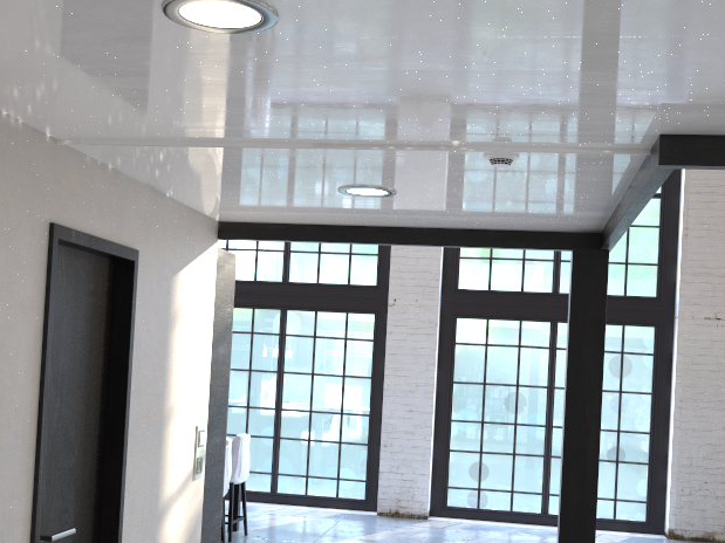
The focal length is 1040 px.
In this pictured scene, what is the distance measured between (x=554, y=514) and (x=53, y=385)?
28.3 feet

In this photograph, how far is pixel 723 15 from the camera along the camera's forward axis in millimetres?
1916

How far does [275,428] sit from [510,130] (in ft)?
30.0

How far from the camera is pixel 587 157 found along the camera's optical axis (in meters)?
3.18

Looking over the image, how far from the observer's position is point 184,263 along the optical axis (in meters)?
4.58

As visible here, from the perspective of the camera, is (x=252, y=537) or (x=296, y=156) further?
(x=252, y=537)

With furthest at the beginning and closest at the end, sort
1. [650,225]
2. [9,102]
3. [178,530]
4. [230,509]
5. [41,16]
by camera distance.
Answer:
1. [650,225]
2. [230,509]
3. [178,530]
4. [9,102]
5. [41,16]

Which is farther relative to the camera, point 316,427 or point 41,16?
point 316,427

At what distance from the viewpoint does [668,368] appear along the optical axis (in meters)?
11.1

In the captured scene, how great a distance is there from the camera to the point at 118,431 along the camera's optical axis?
3896 millimetres

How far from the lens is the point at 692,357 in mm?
10800

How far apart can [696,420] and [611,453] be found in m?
0.95

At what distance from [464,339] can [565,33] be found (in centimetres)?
954

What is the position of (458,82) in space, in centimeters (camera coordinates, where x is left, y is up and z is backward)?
(-22, 43, -243)

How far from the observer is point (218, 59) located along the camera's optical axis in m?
2.33

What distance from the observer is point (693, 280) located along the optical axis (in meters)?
10.9

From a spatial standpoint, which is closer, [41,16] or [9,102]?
[41,16]

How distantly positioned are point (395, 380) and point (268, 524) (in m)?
2.17

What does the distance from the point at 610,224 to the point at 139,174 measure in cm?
189

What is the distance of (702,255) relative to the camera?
35.7ft

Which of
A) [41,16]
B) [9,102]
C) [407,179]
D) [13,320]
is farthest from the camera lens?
[407,179]

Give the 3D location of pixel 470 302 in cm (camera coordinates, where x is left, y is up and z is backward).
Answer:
(-118, -34, -1145)

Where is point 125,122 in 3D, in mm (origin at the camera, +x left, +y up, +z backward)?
(682, 429, -3001)
